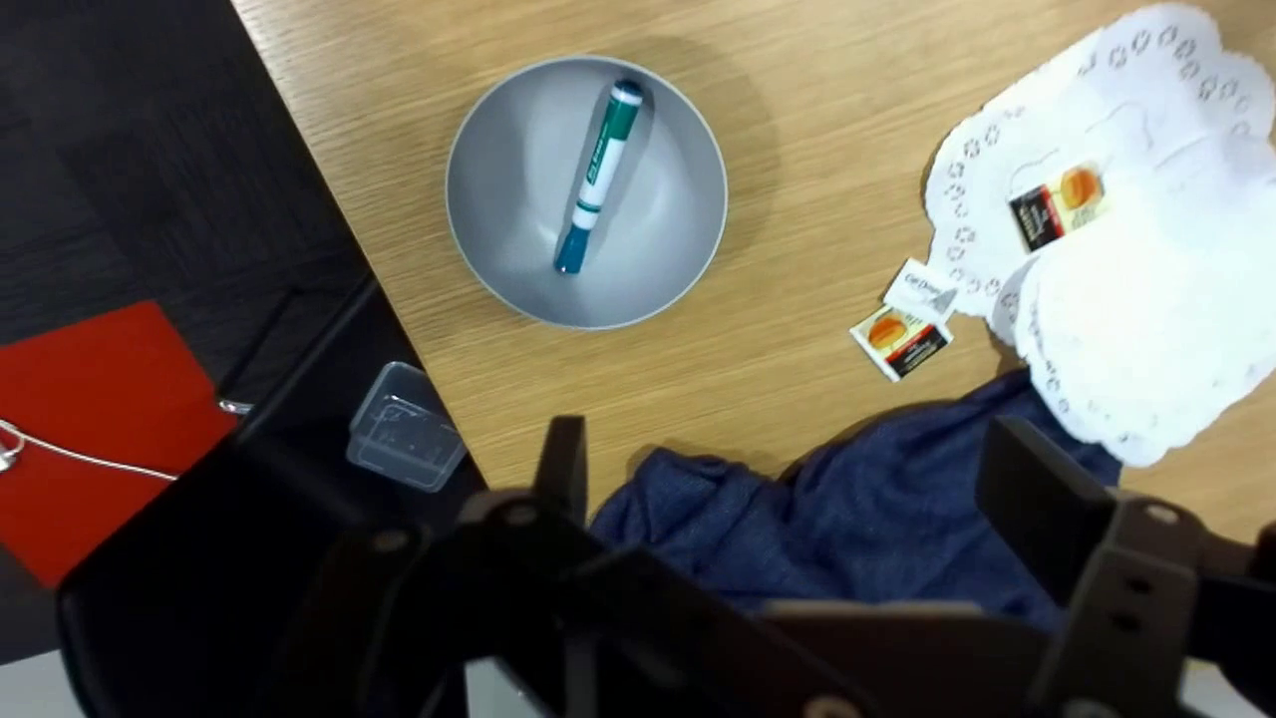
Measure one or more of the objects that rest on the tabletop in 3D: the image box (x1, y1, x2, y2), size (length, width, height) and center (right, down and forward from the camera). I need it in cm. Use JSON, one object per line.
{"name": "gray bowl", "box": [446, 56, 728, 330], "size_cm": [16.8, 16.2, 5.4], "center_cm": [-3.1, -10.7, 47.8]}

